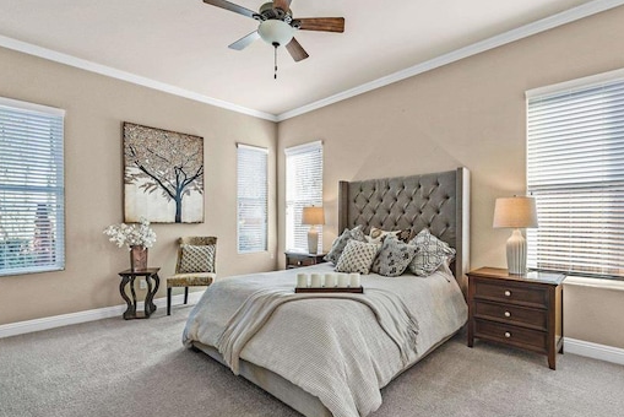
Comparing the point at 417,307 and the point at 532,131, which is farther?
the point at 532,131

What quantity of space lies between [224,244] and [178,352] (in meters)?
2.31

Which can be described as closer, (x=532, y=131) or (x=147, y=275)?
(x=532, y=131)

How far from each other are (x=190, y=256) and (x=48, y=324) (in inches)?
63.1

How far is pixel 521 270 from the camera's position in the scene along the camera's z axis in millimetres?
2781

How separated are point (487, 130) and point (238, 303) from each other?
294 cm

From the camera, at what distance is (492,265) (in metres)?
3.29

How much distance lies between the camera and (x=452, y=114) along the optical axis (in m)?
3.68

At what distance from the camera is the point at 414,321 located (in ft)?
8.15

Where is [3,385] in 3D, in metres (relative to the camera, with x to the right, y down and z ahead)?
(-2.21, 1.28, 2.50)

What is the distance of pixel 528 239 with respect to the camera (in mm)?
3110

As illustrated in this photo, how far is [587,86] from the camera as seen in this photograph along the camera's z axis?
278cm

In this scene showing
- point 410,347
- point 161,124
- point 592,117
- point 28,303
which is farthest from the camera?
point 161,124

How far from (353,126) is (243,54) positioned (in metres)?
1.73

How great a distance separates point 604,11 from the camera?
271 centimetres

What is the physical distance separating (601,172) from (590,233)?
0.53m

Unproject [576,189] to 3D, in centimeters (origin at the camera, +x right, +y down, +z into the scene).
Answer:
(234, -16, 282)

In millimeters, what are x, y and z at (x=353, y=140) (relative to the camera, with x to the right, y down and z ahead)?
(599, -948, 4725)

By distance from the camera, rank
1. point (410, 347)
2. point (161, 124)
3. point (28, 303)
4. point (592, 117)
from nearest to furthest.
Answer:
point (410, 347) → point (592, 117) → point (28, 303) → point (161, 124)

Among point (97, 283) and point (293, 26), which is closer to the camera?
point (293, 26)

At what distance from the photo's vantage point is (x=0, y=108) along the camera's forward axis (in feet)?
11.9

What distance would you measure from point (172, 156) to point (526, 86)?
4.29 meters

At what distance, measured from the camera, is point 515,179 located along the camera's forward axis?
317 cm
